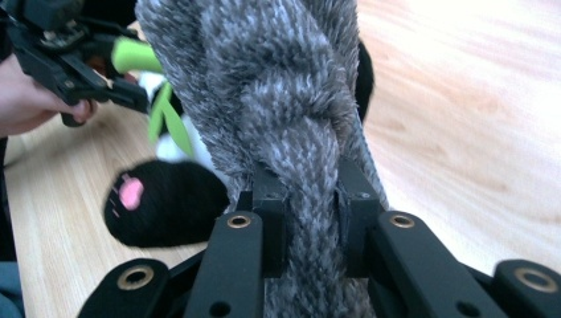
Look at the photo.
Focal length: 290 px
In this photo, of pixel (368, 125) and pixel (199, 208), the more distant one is pixel (368, 125).
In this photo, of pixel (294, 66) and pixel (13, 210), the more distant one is pixel (13, 210).
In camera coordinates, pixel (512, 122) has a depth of 227mm.
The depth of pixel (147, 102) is 246mm.
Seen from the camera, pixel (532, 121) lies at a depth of 223mm.
